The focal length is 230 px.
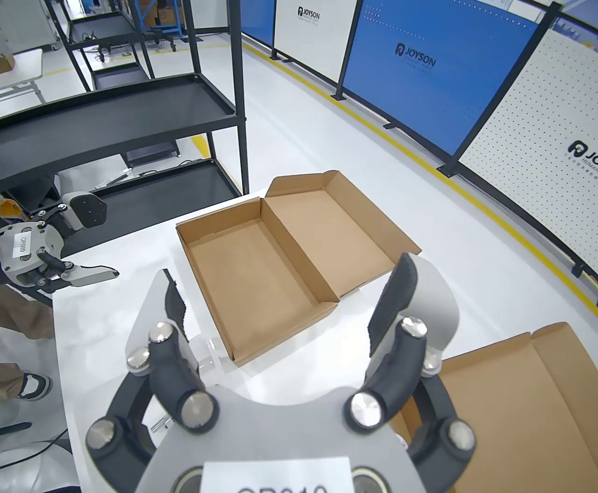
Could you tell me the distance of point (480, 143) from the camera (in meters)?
1.460

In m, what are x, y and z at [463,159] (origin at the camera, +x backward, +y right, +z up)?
(-1.598, 1.313, 0.651)

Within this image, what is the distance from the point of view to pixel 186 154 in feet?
5.139

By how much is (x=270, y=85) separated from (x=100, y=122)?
227.9 centimetres

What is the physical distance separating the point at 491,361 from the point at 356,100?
241.6 cm

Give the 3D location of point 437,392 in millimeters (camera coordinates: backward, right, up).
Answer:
(-74, 51, -51)

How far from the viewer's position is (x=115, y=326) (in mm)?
423

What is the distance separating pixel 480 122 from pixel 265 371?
198.9 centimetres

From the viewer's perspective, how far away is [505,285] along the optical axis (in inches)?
48.71

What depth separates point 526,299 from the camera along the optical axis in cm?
120.3

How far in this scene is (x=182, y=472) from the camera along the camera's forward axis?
47mm

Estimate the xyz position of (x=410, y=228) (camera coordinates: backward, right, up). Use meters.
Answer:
(-1.411, 0.774, 0.112)

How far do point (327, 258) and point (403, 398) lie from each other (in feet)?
1.426

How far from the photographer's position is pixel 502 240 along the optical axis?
4.693 ft

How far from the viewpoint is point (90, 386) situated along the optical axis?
1.196 feet

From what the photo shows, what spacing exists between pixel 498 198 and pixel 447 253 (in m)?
0.710

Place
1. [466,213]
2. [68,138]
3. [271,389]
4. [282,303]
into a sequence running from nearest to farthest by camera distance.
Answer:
[271,389] → [282,303] → [68,138] → [466,213]

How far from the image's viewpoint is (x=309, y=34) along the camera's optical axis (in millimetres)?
2178

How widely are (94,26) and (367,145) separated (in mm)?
2096

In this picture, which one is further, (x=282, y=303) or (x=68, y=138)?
(x=68, y=138)

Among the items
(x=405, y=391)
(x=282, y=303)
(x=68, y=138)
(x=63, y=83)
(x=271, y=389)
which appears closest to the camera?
(x=405, y=391)

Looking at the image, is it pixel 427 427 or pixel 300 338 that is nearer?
pixel 427 427
